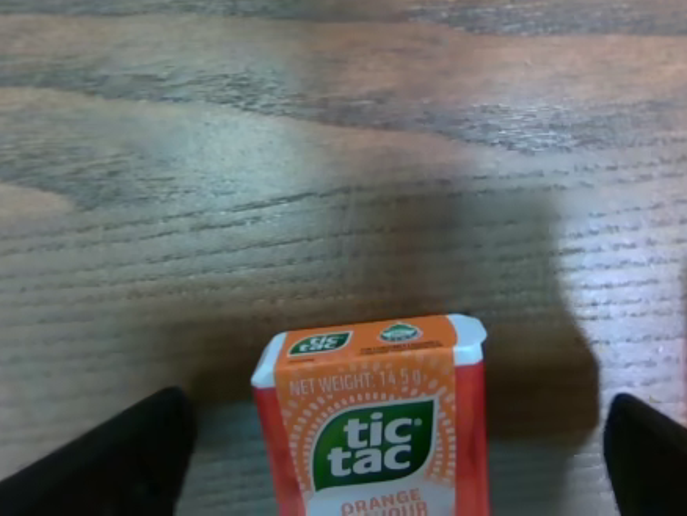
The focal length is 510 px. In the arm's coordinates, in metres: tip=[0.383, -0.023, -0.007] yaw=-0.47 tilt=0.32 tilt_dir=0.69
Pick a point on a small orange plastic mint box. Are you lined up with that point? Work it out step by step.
Small orange plastic mint box: pixel (372, 413)
Going straight down, the gripper lands at: (388, 423)
Gap right in the picture ≈ -0.003 m
Gap up in the picture ≈ 0.008 m
Picture right, in the arm's axes = (cos(yaw), sin(yaw)) = (cos(-0.47), sin(-0.47)) = (0.892, -0.453)
Picture up, in the arm's axes = (-sin(yaw), cos(yaw)) = (0.453, 0.892)
Move = gap right × picture right + gap up × picture up = -0.003 × (0.892, -0.453) + 0.008 × (0.453, 0.892) = (0.001, 0.008) m
New position = tip + move = (0.383, -0.023) + (0.001, 0.008) = (0.384, -0.015) m
Distance to move = √(0.001² + 0.008²) = 0.008 m
Lined up (within 0.02 m)? 0.008 < 0.02, so yes
